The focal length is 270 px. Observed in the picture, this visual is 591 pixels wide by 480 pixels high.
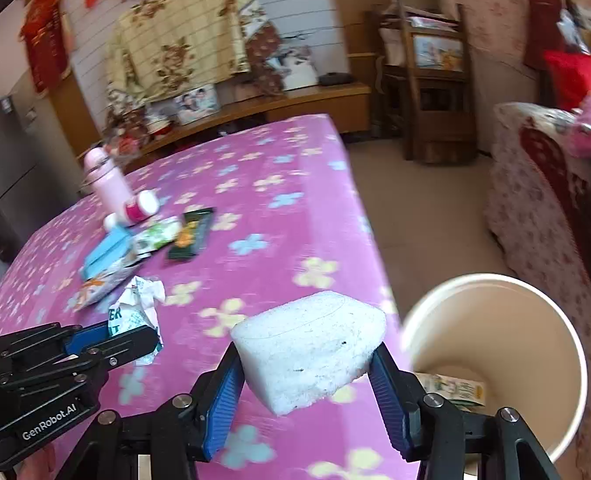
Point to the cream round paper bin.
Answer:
[564,342]

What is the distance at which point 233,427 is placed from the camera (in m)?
0.154

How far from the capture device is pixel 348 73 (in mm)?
1402

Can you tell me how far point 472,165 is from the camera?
1199mm

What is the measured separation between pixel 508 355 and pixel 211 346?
0.435 meters

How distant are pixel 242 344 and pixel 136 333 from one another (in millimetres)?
84

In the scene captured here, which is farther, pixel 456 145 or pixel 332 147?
pixel 456 145

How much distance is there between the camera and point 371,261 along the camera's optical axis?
25.1 cm

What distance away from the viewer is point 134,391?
0.188m

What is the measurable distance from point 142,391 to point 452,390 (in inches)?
17.79

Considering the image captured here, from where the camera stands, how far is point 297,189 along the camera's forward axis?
1.253 feet

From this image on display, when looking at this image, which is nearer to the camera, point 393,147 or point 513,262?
point 513,262

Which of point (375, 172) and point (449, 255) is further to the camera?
point (375, 172)

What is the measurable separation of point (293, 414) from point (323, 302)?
0.332 ft

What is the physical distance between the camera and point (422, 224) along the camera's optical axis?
36.61 inches

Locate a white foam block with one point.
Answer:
(310,351)

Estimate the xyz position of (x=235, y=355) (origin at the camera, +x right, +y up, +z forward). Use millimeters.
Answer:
(-25, -46, 100)

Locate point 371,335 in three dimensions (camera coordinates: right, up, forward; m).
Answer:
(0.030, -0.038, 0.099)

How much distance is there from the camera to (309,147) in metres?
0.508
